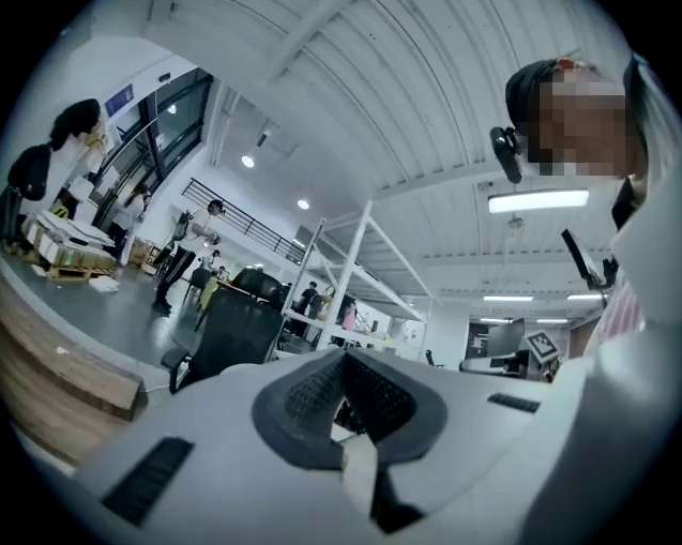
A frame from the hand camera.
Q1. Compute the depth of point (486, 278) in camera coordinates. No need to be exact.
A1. It's 306 cm away.

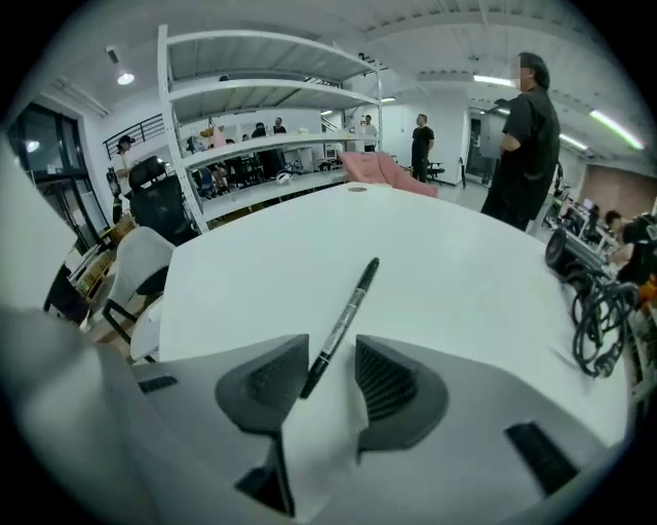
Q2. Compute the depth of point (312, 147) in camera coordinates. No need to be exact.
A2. It's 337 cm away.

